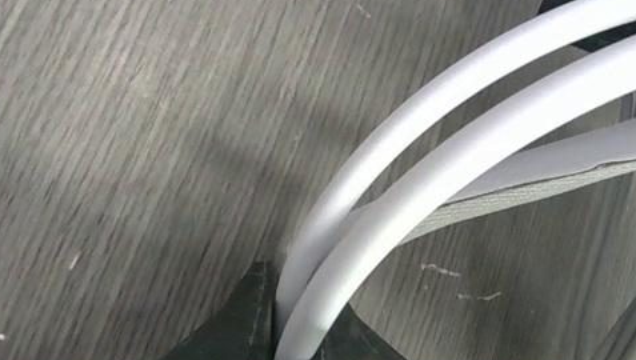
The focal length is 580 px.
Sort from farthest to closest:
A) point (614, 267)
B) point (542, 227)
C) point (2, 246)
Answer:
point (614, 267) > point (542, 227) > point (2, 246)

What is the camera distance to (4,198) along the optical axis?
0.119 m

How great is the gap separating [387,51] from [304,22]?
29 mm

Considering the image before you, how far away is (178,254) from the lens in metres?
0.139

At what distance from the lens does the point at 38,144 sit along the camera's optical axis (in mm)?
122

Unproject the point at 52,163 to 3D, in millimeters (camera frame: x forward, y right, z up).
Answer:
(124, -58, 4)

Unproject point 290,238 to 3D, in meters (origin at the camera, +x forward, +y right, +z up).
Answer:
(0.155, -0.008, -0.016)

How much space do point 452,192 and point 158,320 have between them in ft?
0.277

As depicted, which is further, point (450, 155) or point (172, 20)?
point (172, 20)

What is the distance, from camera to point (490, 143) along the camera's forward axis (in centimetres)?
8.1

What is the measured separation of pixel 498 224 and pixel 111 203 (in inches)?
5.10

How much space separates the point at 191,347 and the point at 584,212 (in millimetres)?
185

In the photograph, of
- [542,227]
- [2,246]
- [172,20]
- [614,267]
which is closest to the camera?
[2,246]

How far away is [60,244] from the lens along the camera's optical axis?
12.4 centimetres

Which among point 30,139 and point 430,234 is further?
point 430,234

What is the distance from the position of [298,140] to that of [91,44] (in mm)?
57

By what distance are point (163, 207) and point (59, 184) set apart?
0.079ft

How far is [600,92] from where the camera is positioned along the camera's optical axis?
8.0cm

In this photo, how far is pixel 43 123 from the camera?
123 mm

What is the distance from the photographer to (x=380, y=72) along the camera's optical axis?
0.565 ft

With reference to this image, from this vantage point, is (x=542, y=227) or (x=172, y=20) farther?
(x=542, y=227)

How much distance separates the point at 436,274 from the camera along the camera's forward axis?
0.604 feet

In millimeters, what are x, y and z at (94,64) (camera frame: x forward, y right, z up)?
(129, -50, 26)
